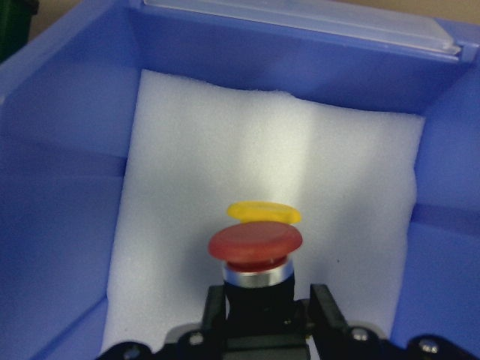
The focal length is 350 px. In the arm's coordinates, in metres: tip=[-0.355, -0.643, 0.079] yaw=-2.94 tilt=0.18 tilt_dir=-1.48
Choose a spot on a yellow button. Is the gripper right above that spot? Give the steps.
Yellow button: pixel (249, 211)
Spot straight below the gripper: (267, 305)
Offset right in the image ~ -0.007 m
Offset up in the image ~ 0.042 m
Image right, in the arm's axes = (cos(yaw), sin(yaw)) = (cos(-2.94), sin(-2.94)) = (-0.980, -0.200)
Image up, in the arm's axes = (-sin(yaw), cos(yaw)) = (0.200, -0.980)
Move = offset right * image right + offset up * image up = -0.007 * (-0.980, -0.200) + 0.042 * (0.200, -0.980) = (0.015, -0.040) m
Target = tip + move = (-0.355, -0.643) + (0.015, -0.040) = (-0.340, -0.683) m
Distance to move = sqrt(0.015**2 + (-0.040)**2) = 0.043 m
Lined up (within 0.02 m)? 0.043 >= 0.02, so no
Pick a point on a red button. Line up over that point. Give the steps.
Red button: pixel (252, 247)
Spot straight below the gripper: (267, 305)
Offset right in the image ~ -0.007 m
Offset up in the image ~ 0.028 m
Image right, in the arm's axes = (cos(yaw), sin(yaw)) = (cos(-2.94), sin(-2.94)) = (-0.980, -0.200)
Image up, in the arm's axes = (-sin(yaw), cos(yaw)) = (0.200, -0.980)
Move = offset right * image right + offset up * image up = -0.007 * (-0.980, -0.200) + 0.028 * (0.200, -0.980) = (0.012, -0.026) m
Target = tip + move = (-0.355, -0.643) + (0.012, -0.026) = (-0.343, -0.669) m
Distance to move = sqrt(0.012**2 + (-0.026)**2) = 0.029 m
Lined up before moving (within 0.02 m)? 0.029 >= 0.02, so no
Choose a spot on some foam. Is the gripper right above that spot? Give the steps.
Foam: pixel (212, 146)
Spot straight below the gripper: (267, 305)
Offset right in the image ~ -0.028 m
Offset up in the image ~ 0.080 m
Image right, in the arm's axes = (cos(yaw), sin(yaw)) = (cos(-2.94), sin(-2.94)) = (-0.980, -0.200)
Image up, in the arm's axes = (-sin(yaw), cos(yaw)) = (0.200, -0.980)
Move = offset right * image right + offset up * image up = -0.028 * (-0.980, -0.200) + 0.080 * (0.200, -0.980) = (0.043, -0.073) m
Target = tip + move = (-0.355, -0.643) + (0.043, -0.073) = (-0.312, -0.716) m
Distance to move = sqrt(0.043**2 + (-0.073)**2) = 0.085 m
Lined up (within 0.02 m)? 0.085 >= 0.02, so no
